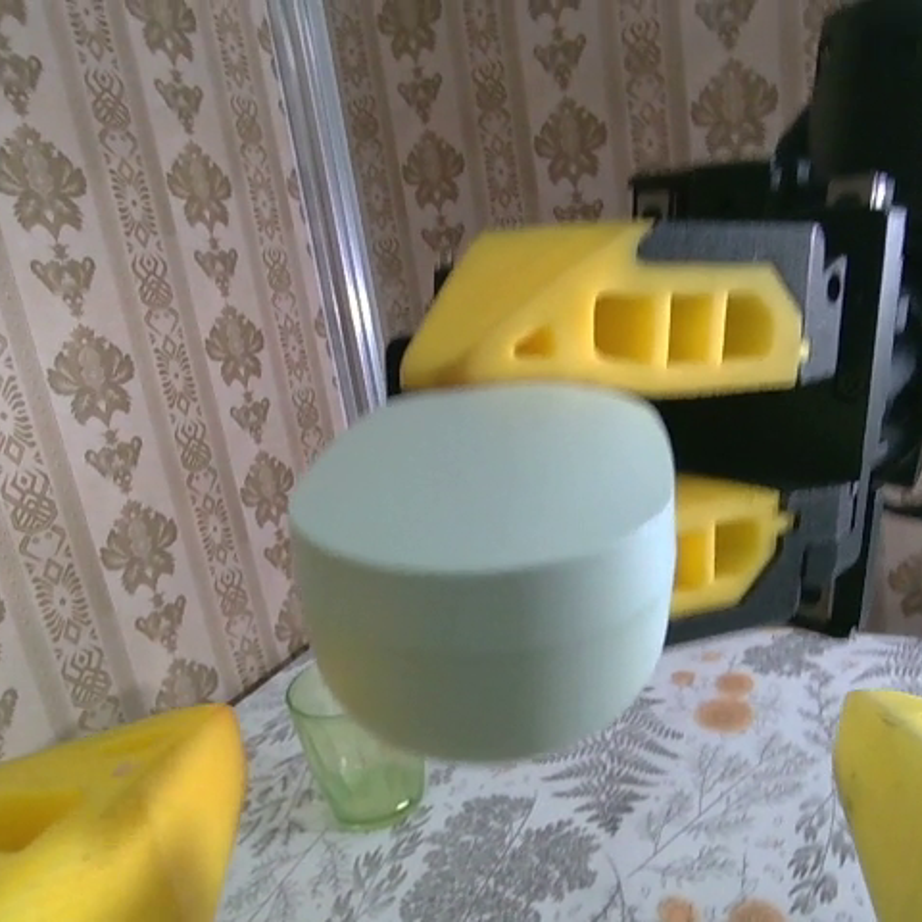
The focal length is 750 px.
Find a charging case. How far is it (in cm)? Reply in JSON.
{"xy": [488, 567], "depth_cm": 6.5}
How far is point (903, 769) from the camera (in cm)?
7.3
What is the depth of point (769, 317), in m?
0.121
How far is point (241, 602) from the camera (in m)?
0.671
